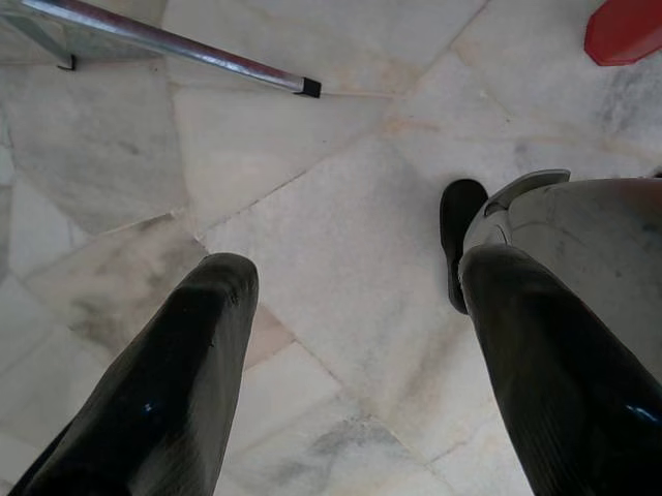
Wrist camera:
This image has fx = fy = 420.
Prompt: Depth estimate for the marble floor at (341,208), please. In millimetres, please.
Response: roughly 639 millimetres

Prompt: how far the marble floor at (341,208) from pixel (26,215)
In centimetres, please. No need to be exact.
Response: roughly 55 centimetres

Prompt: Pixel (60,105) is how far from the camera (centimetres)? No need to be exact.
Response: roughly 68 centimetres

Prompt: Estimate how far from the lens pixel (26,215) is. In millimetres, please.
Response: roughly 726 millimetres

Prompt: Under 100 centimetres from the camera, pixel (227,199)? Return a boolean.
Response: true

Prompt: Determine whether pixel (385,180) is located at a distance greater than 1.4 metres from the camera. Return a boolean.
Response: false

